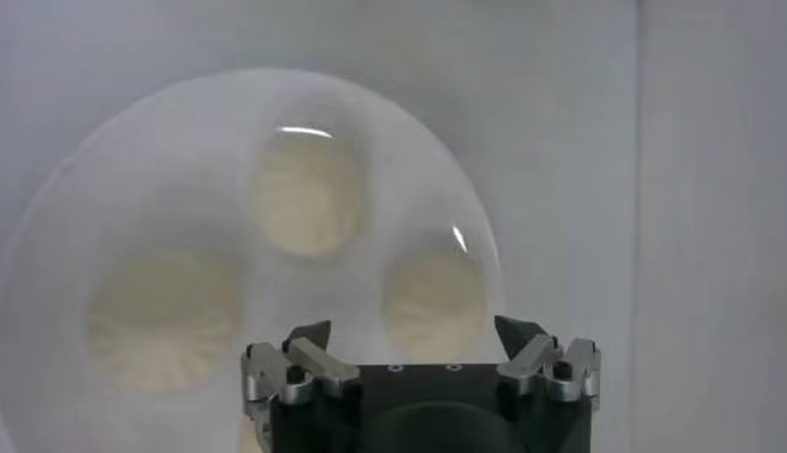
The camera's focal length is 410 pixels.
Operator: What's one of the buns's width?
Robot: 81mm.
